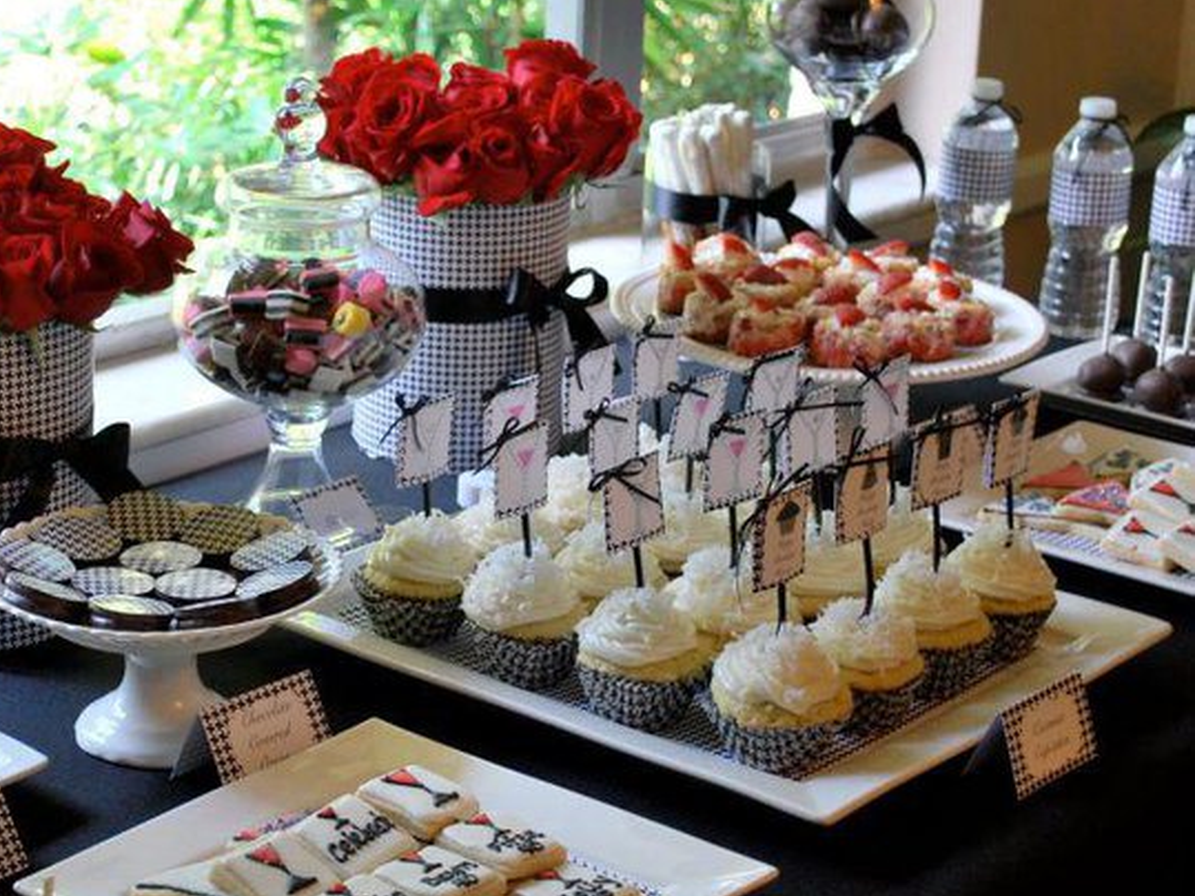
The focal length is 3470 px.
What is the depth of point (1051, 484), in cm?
250.2
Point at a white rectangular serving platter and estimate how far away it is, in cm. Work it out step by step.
Position in the image: (828, 788)
Edges: (289, 628), (1167, 635)
Size in pixels = sqrt((1167 - 289)**2 + (635 - 628)**2) = 878 px
Actual size ~ 52.9 cm
Distance = focal length * actual size / size in pixels = 3470 * 52.9 / 878 = 209.1 cm
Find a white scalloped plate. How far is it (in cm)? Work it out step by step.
Position in the image: (956, 369)
Edges: (610, 311), (1040, 347)
Size in pixels = sqrt((1040 - 610)**2 + (347 - 311)**2) = 432 px
Actual size ~ 33.0 cm
Distance = focal length * actual size / size in pixels = 3470 * 33.0 / 432 = 265.1 cm
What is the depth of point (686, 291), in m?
2.649
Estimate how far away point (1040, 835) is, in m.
2.017
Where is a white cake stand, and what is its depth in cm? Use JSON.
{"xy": [147, 659], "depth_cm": 204.7}
